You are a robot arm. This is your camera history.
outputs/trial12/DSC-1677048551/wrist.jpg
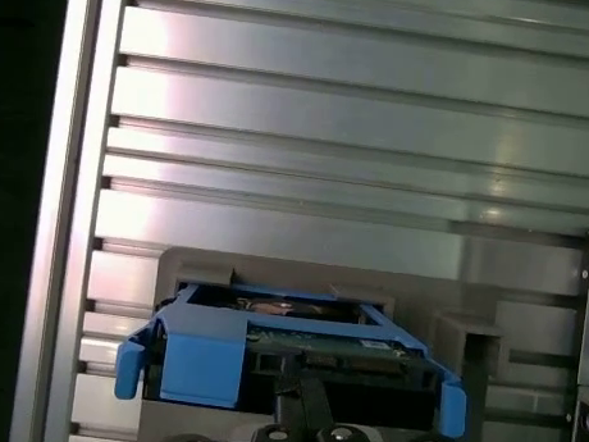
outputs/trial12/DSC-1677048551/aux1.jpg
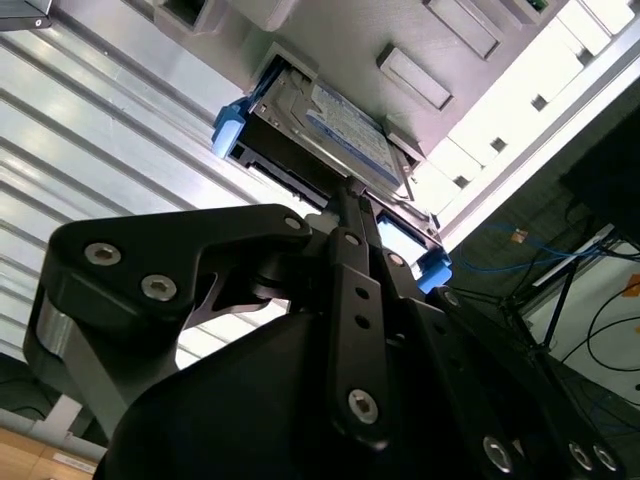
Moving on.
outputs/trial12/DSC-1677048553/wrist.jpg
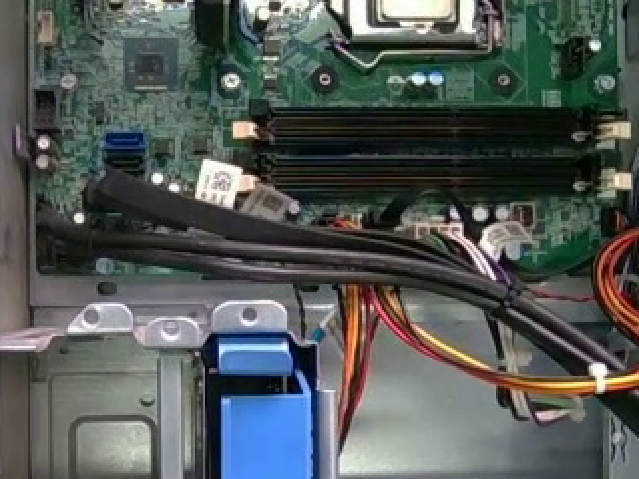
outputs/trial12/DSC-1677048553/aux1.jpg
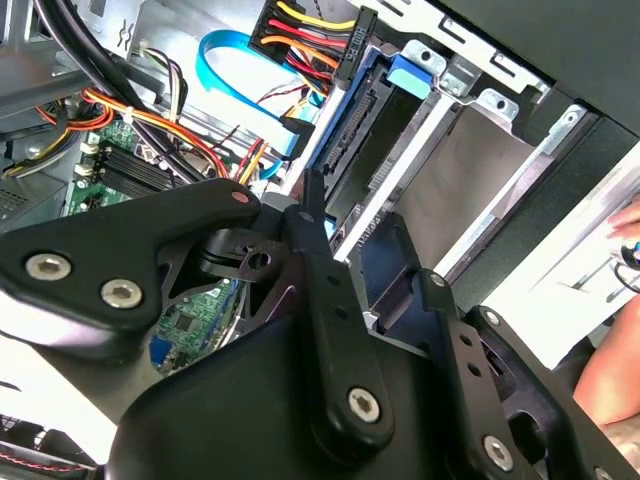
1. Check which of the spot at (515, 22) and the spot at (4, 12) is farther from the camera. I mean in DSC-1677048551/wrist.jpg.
the spot at (4, 12)
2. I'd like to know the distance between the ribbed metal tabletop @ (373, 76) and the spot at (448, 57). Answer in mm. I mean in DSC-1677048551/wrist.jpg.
52 mm
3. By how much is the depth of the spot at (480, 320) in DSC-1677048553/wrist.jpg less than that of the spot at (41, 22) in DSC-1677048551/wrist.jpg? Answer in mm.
719 mm
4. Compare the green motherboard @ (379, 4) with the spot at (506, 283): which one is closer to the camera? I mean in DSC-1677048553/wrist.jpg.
the spot at (506, 283)
